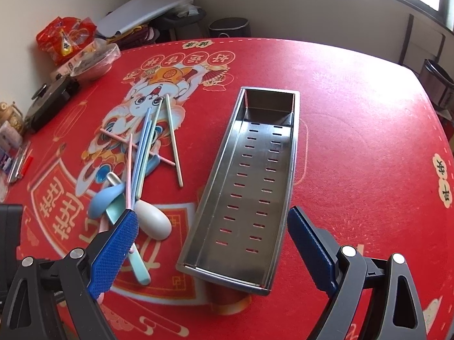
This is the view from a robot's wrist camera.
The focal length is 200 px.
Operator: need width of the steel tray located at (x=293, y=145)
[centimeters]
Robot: Approximately 9.5 cm
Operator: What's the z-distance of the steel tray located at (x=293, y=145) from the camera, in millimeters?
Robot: Approximately 232 mm
